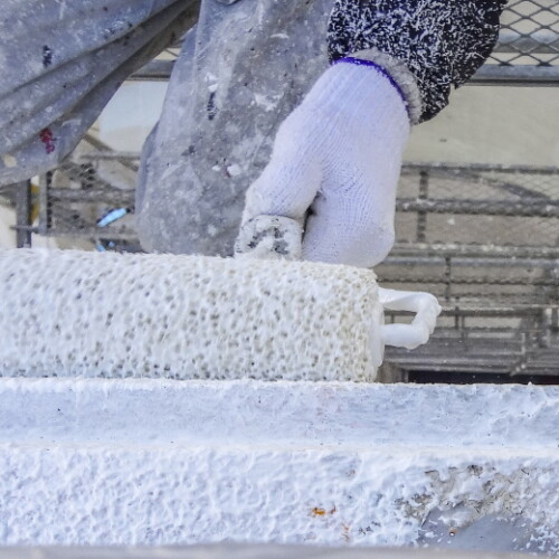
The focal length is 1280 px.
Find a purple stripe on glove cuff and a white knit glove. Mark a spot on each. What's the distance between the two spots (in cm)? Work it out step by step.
Purple stripe on glove cuff: at (378, 69), depth ≈ 88.0 cm
White knit glove: at (332, 174), depth ≈ 88.4 cm
Gap in the image plane ≈ 7.9 cm
Depth gap = 88.4 - 88.0 = 0.4 cm
Distance = √(gap in the image plane² + depth gap²) = √(7.9² + 0.4²) = 7.9 cm
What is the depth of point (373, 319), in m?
0.701
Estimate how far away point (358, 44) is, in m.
0.892
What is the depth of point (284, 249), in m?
0.817
